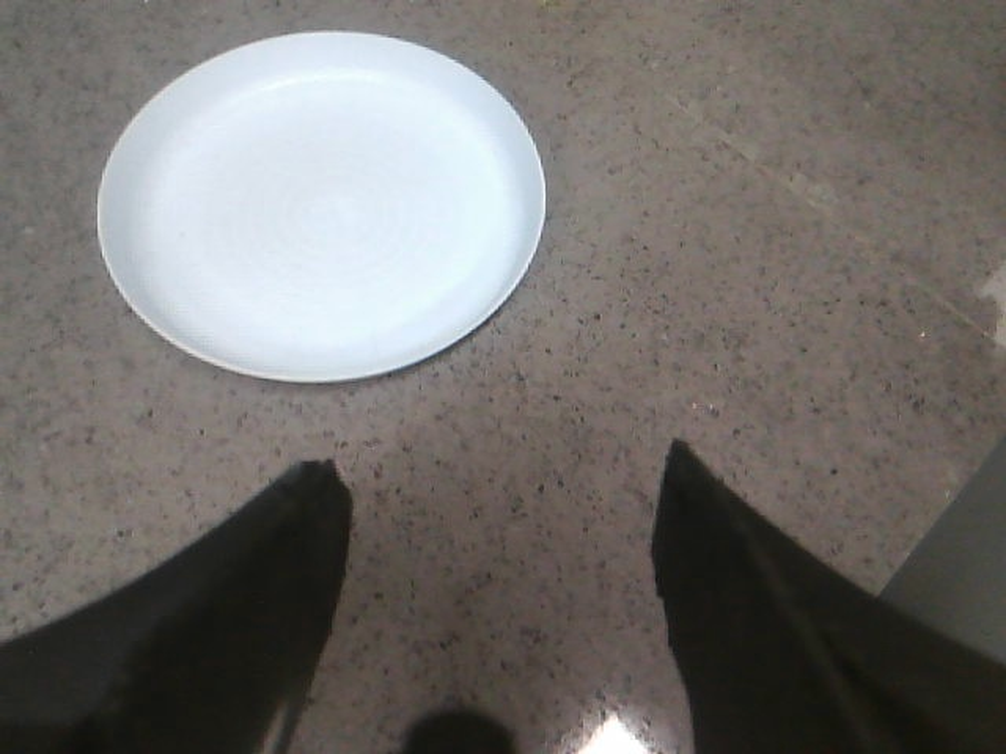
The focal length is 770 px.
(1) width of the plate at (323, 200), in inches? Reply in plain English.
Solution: The estimated width of the plate at (323, 200) is 7.3 in.
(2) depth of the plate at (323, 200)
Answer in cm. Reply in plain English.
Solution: In camera coordinates, the plate at (323, 200) has a depth of 34.5 cm.
